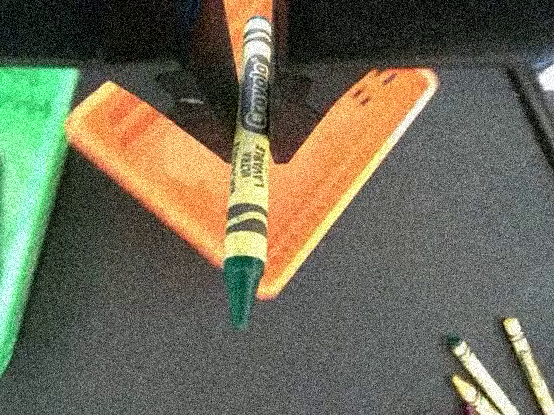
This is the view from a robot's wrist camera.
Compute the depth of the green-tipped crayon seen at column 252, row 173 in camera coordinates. roughly 8.5cm
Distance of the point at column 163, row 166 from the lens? roughly 20.9cm
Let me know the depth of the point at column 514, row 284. roughly 27.5cm
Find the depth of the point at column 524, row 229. roughly 28.6cm
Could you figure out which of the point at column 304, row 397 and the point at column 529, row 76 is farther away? the point at column 529, row 76
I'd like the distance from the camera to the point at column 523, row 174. roughly 29.5cm
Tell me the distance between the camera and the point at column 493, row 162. roughly 28.7cm
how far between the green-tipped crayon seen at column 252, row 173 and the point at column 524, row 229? roughly 28.4cm
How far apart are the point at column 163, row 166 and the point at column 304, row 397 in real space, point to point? roughly 15.5cm
